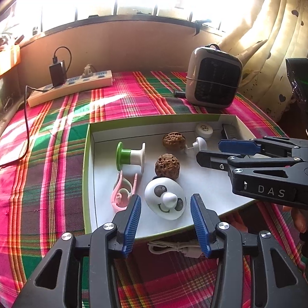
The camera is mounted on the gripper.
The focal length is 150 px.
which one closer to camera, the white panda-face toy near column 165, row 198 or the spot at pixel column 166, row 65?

the white panda-face toy near column 165, row 198

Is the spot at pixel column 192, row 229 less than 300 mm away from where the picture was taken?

yep

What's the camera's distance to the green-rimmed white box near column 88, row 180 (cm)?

around 13.7 cm

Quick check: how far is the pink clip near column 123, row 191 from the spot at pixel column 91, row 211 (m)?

around 0.039 m

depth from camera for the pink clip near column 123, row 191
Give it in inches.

around 5.4 in

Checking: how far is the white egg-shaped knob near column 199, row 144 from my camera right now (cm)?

around 18.3 cm

